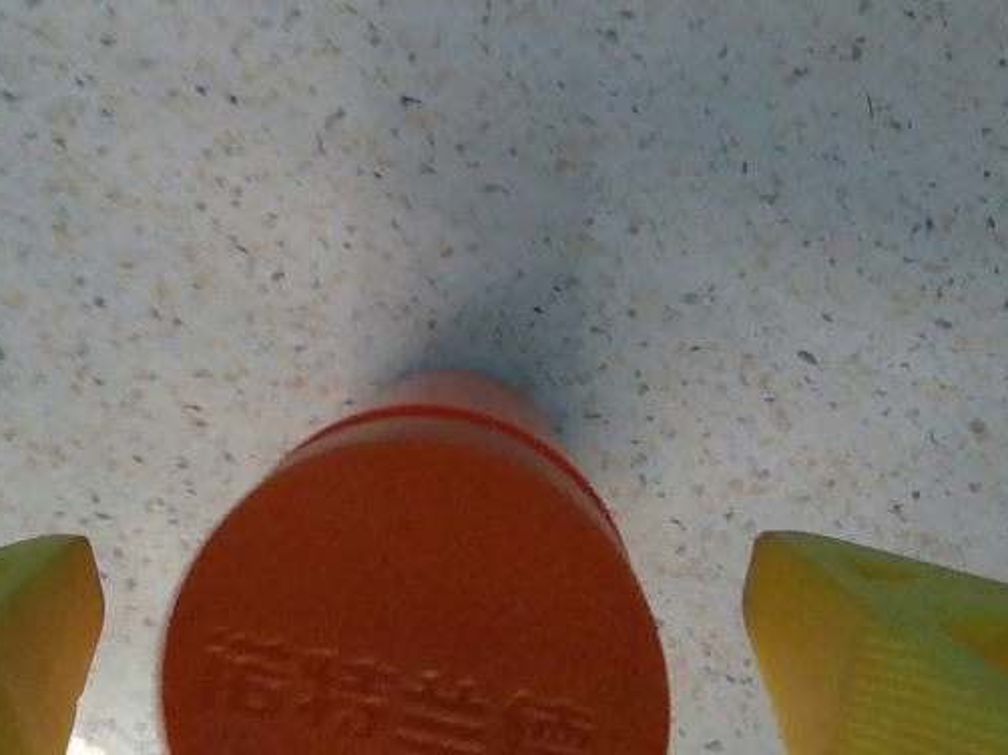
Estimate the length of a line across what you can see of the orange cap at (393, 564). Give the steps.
Actual size ≈ 4.3 cm
Edges: (193, 564), (627, 564)
Apparent size = 627 - 193 = 434 px
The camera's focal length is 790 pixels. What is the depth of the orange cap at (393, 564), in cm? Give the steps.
Distance from the camera = focal length * actual size / apparent size = 790 * 4.3 / 434 = 7.8 cm
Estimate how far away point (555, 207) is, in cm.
18.6
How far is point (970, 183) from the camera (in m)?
0.178
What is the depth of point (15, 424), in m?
0.195
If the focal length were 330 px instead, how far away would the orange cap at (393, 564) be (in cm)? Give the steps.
Distance from the camera = focal length * actual size / apparent size = 330 * 4.3 / 434 = 3.3 cm
